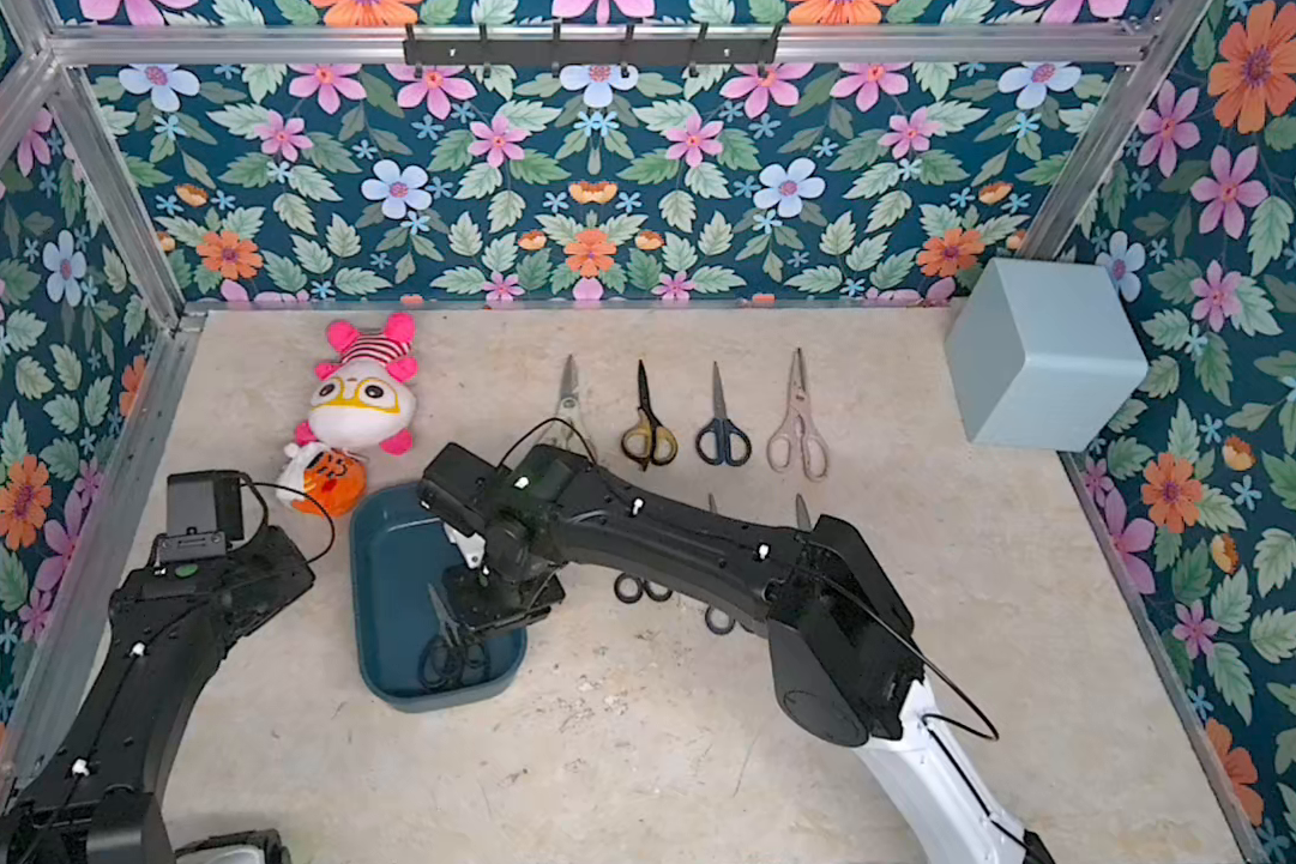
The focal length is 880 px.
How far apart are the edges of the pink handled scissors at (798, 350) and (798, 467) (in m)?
0.174
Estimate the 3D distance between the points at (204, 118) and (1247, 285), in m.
1.128
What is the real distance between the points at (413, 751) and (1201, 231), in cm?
96.5
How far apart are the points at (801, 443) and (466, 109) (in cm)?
57.3
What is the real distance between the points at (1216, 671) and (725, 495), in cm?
52.2
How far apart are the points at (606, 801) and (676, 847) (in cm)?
7.4
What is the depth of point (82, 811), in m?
0.430
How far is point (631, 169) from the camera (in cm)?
110.6
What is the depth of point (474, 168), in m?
1.106
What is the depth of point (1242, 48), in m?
0.857
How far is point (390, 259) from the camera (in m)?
1.218
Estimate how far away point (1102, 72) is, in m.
0.997
